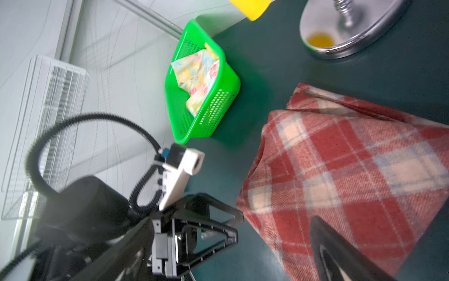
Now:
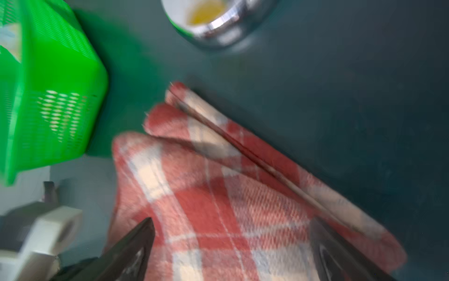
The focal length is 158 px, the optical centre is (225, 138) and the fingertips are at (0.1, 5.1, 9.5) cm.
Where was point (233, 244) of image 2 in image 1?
[358, 157]
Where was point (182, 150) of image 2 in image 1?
[314, 113]
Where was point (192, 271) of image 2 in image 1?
[323, 186]
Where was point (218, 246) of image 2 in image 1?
[344, 164]
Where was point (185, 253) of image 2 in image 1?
[316, 176]
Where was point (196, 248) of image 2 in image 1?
[326, 171]
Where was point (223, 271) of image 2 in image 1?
[350, 178]
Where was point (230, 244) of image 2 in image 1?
[355, 158]
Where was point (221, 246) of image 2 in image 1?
[347, 163]
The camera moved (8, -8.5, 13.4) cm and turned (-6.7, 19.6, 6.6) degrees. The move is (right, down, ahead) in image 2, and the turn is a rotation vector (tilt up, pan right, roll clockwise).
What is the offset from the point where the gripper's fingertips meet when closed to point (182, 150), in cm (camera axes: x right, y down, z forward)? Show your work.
Same point in image 1: (314, 113)
Lens distortion: small
Without the rotation = (314, 113) rotated by (6.7, -19.6, -6.6) degrees = (250, 91)
Parallax in x = 250 - 182 = 68 px
Pixels from centre = 250 - 225 = 25 px
Depth = (focal length · move right - pixels from centre · move ahead) / parallax = (158 · 8 - 25 · 13.4) / 68 = (1264 - 335) / 68 = 929 / 68 = 13.7 cm
Right of the camera ≈ -3.8 cm
Down from the camera ≈ 0.9 cm
Offset = (right, down, depth) - fingertips = (-3.8, 0.9, 13.7) - (0.1, 5.1, 9.5) = (-3.9, -4.2, 4.2) cm
Would the fingertips close on that exact spot? no
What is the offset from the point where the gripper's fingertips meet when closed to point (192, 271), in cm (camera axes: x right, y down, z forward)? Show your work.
Same point in image 1: (323, 186)
Lens distortion: small
Without the rotation = (323, 186) rotated by (6.7, -19.6, -6.6) degrees = (261, 154)
Parallax in y = 154 - 271 = -117 px
Pixels from centre = 154 - 138 = 16 px
Depth = (focal length · move down - pixels from centre · move ahead) / parallax = (158 · (-8.5) - 16 · 13.4) / (-117) = (-1343 - 214.4) / (-117) = -1557.4 / (-117) = 13.3 cm
Right of the camera ≈ -2.8 cm
Down from the camera ≈ 10.5 cm
Offset = (right, down, depth) - fingertips = (-2.8, 10.5, 13.3) - (0.1, 5.1, 9.5) = (-2.9, 5.4, 3.8) cm
Would the fingertips close on that exact spot? no
